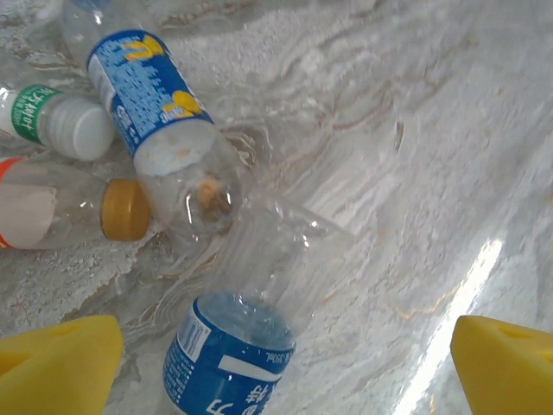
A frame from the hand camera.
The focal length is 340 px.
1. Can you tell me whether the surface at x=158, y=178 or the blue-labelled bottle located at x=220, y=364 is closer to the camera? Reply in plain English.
Going with the blue-labelled bottle located at x=220, y=364.
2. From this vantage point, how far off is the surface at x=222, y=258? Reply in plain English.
I'd say 235 mm.
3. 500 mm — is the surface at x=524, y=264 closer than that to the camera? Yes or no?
yes
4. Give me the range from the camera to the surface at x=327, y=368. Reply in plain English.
218 mm, roughly.
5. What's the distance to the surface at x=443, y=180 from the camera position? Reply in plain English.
About 247 mm.
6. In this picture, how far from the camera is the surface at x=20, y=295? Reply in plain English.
Close to 233 mm.
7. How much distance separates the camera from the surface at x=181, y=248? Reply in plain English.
239 mm.
